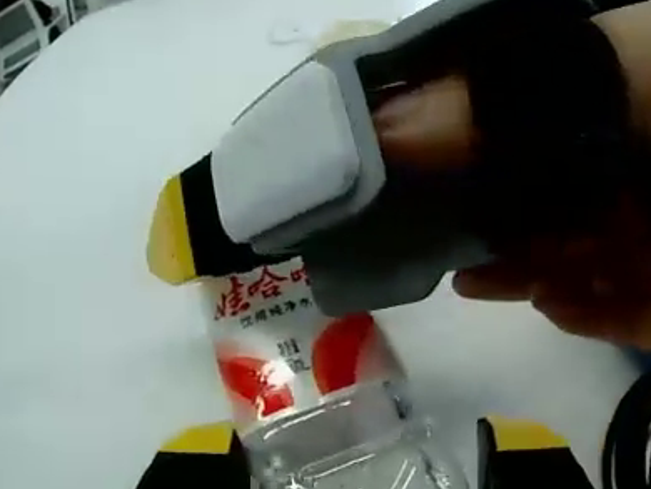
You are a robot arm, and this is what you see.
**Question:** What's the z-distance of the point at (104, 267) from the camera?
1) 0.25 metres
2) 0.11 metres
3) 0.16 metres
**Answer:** 3) 0.16 metres

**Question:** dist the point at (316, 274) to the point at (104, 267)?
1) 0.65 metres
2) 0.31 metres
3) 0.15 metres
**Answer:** 3) 0.15 metres

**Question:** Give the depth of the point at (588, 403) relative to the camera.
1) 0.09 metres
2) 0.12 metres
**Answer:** 2) 0.12 metres

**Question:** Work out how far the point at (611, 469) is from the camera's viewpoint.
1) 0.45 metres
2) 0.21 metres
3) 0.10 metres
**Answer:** 3) 0.10 metres

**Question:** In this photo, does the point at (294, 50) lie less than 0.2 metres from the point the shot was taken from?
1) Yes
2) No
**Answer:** 2) No

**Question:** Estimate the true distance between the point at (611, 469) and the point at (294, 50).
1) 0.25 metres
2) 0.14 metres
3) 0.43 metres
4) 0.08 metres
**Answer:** 3) 0.43 metres

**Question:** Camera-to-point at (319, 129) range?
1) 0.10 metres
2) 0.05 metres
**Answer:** 2) 0.05 metres

